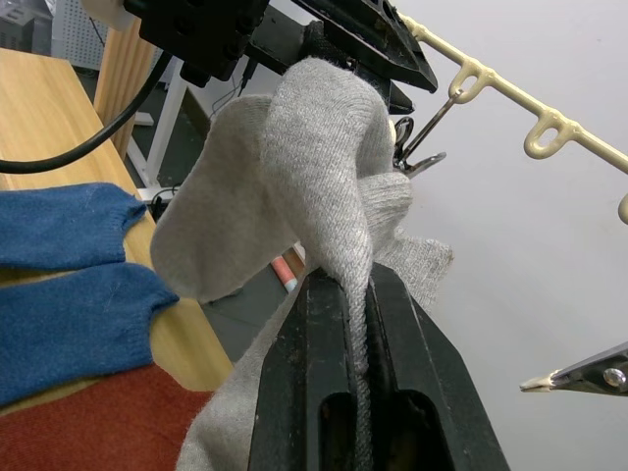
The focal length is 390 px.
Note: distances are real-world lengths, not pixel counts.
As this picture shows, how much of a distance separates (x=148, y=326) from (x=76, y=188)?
0.149m

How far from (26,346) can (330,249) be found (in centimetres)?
23.1

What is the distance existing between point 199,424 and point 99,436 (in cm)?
15.6

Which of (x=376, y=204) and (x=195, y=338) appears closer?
(x=376, y=204)

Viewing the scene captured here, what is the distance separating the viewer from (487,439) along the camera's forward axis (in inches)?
2.16

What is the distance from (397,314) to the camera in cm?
7.0

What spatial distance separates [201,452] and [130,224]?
271 millimetres

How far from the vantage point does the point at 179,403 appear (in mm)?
246

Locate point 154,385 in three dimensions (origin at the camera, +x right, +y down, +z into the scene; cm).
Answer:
(-10.3, 9.8, 24.4)

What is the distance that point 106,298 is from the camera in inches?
10.57

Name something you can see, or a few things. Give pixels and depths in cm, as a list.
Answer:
- light grey sock (294, 185): 8.9 cm

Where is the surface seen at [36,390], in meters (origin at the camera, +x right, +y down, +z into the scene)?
(-0.155, 0.088, 0.211)

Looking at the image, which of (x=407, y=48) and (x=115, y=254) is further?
(x=115, y=254)

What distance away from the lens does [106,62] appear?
1.305ft

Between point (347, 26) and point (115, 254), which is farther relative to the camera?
point (115, 254)

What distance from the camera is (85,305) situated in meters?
0.257

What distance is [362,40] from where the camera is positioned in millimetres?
152

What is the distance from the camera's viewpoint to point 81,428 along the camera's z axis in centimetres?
21.1
